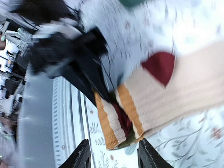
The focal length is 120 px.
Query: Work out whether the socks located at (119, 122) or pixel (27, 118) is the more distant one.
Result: Pixel (27, 118)
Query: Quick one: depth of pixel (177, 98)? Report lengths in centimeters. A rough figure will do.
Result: 13cm
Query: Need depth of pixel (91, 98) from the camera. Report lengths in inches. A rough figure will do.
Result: 6in
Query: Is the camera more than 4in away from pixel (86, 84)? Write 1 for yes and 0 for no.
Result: 1
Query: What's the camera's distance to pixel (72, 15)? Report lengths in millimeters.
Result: 170mm
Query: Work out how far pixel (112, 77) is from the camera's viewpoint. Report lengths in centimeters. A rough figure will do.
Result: 21cm
